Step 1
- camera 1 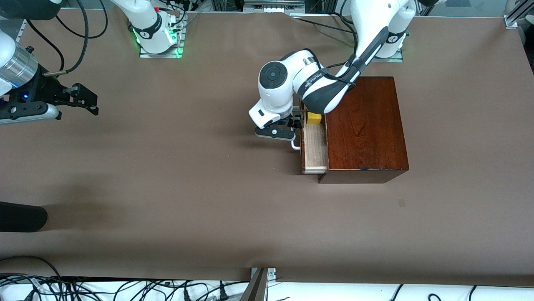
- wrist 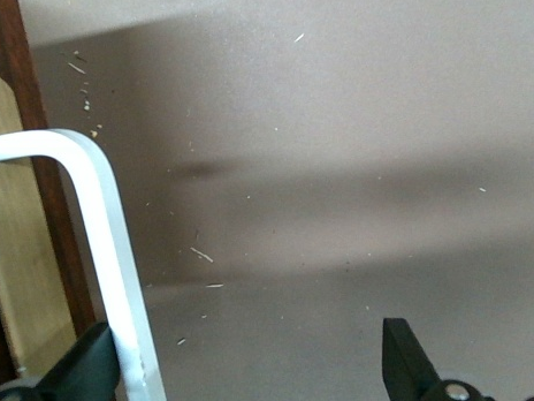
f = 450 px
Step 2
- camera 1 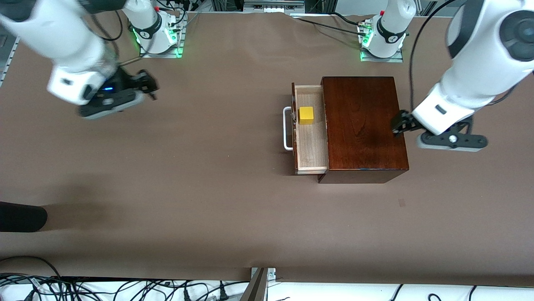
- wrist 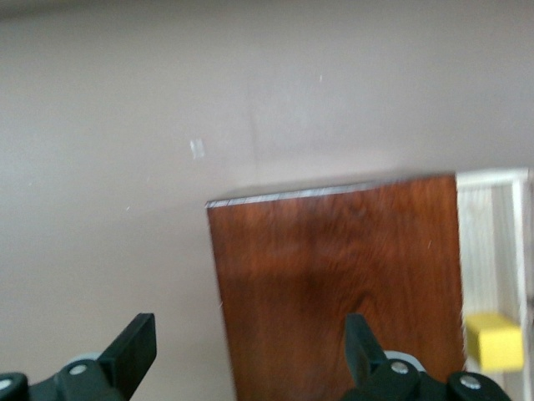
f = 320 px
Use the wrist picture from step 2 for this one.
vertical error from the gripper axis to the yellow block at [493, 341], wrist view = down by 0.120 m
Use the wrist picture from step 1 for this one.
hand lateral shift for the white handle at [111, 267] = left by 0.043 m
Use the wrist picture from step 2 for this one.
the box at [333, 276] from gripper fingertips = 0.191 m
